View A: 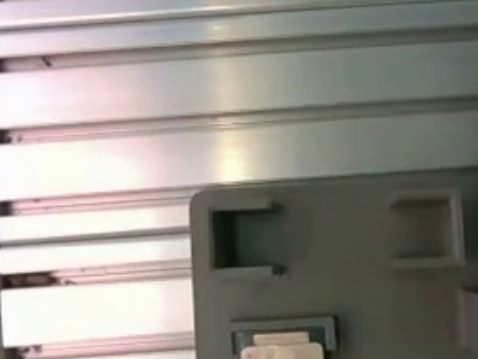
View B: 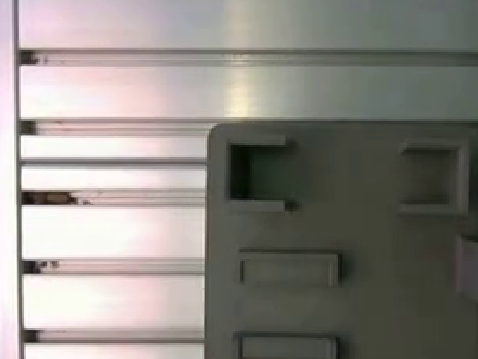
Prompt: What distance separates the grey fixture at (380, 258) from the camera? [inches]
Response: 14.8 inches

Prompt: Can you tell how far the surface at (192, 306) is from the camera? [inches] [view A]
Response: 14.9 inches

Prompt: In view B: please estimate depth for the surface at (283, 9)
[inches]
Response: 15.4 inches

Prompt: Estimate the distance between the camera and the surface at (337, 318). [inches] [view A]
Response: 14.2 inches

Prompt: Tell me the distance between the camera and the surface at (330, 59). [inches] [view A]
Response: 14.9 inches

